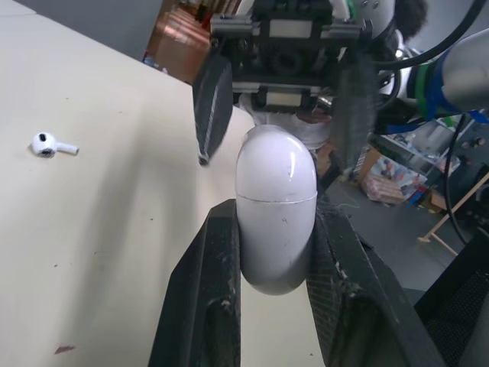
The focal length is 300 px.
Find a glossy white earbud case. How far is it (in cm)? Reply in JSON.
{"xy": [275, 222], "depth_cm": 7.1}
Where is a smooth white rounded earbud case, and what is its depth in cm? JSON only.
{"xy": [275, 184], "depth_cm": 7.1}
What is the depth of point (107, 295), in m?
0.167
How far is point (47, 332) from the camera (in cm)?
13.7
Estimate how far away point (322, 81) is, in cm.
15.0
